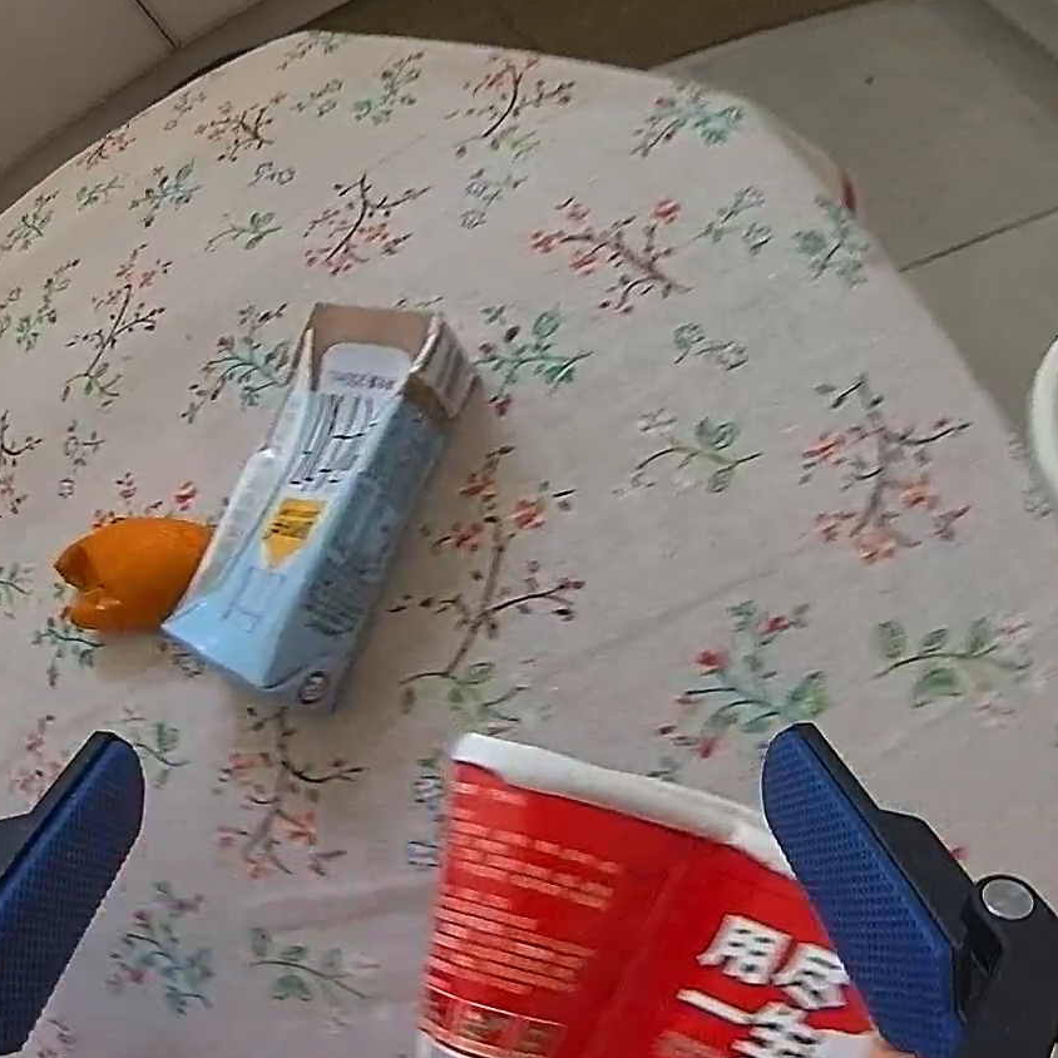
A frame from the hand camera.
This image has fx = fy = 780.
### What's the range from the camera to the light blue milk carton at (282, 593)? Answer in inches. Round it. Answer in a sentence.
The light blue milk carton at (282, 593) is at a depth of 8 inches.

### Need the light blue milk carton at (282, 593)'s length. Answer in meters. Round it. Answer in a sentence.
Measured end to end, the light blue milk carton at (282, 593) is approximately 0.12 meters.

